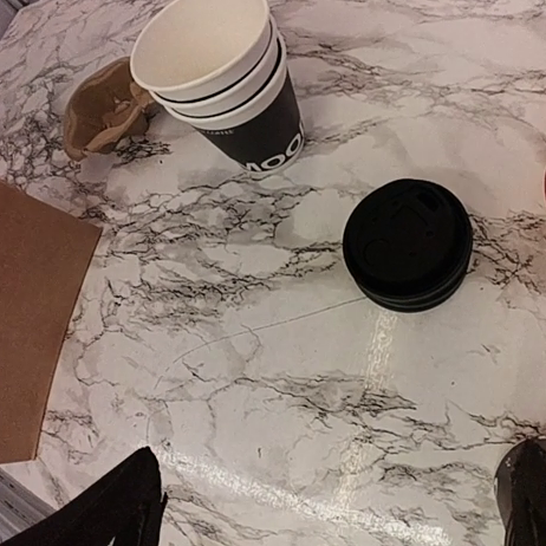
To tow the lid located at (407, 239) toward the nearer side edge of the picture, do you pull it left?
no
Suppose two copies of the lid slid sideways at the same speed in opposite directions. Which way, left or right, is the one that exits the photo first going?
right
